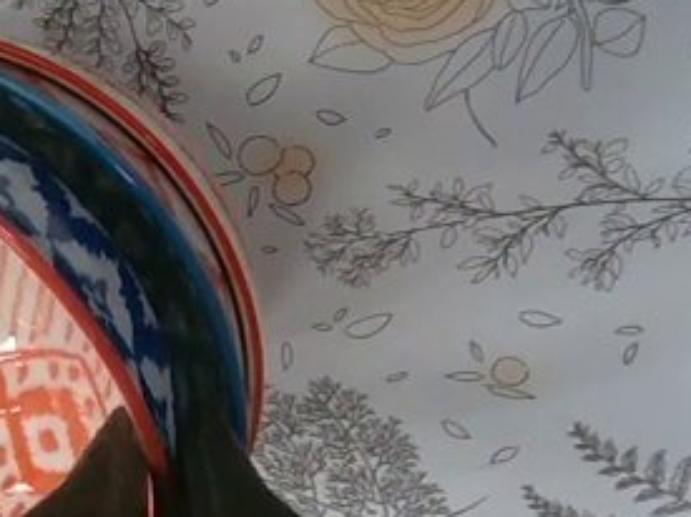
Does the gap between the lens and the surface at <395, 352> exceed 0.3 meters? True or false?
false
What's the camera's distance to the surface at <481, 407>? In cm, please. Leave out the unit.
22.9
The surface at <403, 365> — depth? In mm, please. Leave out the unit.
227
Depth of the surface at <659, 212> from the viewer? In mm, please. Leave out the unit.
206
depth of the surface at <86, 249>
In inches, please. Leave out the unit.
4.9
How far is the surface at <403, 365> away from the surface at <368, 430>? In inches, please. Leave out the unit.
0.8
